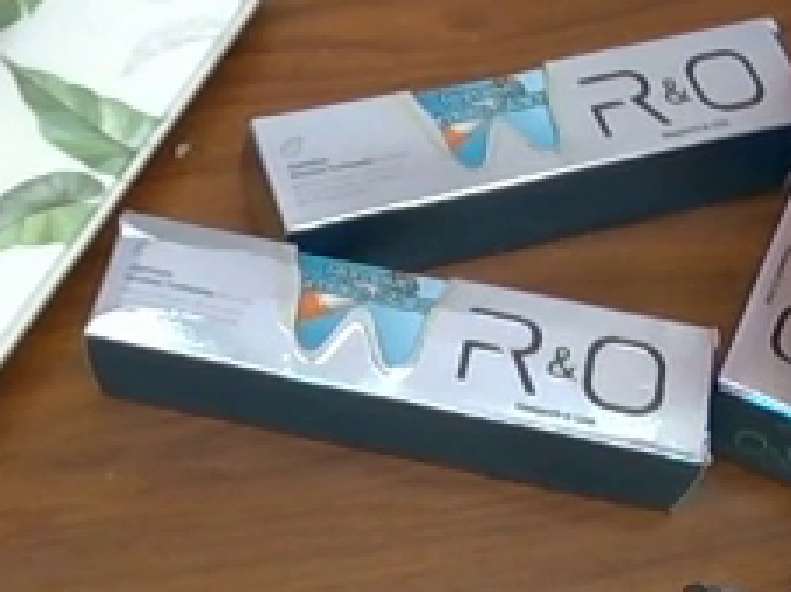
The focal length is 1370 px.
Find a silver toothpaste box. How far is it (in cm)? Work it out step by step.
Pixel: (568, 397)
Edge pixels: (100, 300), (704, 423)
Size in the image = √((704 − 100)² + (423 − 300)²) = 616 px
Physical size ≈ 18.2 cm
Distance from the camera = focal length × physical size / size in the image = 1370 × 18.2 / 616 = 40.5 cm
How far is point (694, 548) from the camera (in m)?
0.423
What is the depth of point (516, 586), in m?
0.414
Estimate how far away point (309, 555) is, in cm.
41.5
